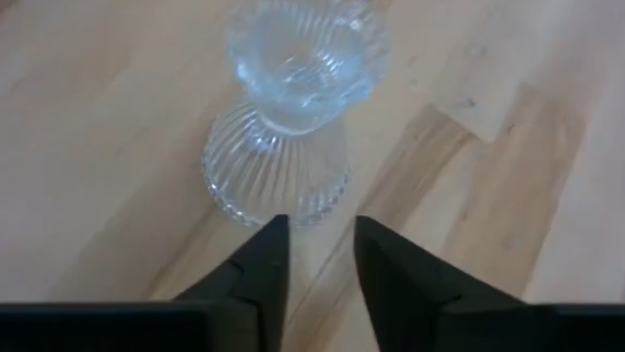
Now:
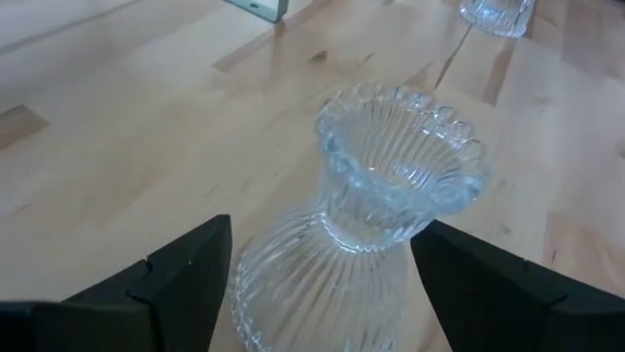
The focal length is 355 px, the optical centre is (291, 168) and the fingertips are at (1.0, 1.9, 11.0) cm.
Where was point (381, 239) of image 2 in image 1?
[308, 125]
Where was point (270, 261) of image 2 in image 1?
[227, 145]
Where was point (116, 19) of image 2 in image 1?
out of view
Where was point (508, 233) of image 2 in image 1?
[472, 106]
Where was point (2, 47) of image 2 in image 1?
out of view
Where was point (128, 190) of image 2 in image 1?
[107, 67]
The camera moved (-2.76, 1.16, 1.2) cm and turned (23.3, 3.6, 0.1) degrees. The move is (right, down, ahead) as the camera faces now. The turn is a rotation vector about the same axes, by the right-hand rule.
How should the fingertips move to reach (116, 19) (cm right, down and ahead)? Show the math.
Match in image 1: out of view, so can't triangulate
Estimated depth ~ 24.7 cm
Right of the camera ~ -12.3 cm
Down from the camera ~ -10.5 cm
Offset = (right, down, depth) - fingertips = (-12.3, -10.5, 24.7) - (1.0, 1.9, 11.0) = (-13.3, -12.4, 13.7) cm
Between the fingers? no
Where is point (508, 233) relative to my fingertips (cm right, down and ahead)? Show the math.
Match in image 1: (472, 106)
Lens distortion: small
With the camera's turn undone = (472, 106) rotated by (-23.3, -3.6, -0.1) degrees = (447, 252)
Shift in x = 447 - 508 = -61 px
Pixels from centre = 447 - 291 = 156 px
Depth = (focal length * move right - pixels from centre * move ahead) / shift = (355 * (-2.76) - 156 * 1.2) / (-61) = (-979.8 - 187.2) / (-61) = -1167 / (-61) = 19.1 cm
Right of the camera ~ 11.8 cm
Down from the camera ~ 3.5 cm
Offset = (right, down, depth) - fingertips = (11.8, 3.5, 19.1) - (1.0, 1.9, 11.0) = (10.8, 1.6, 8.1) cm
Between the fingers? no
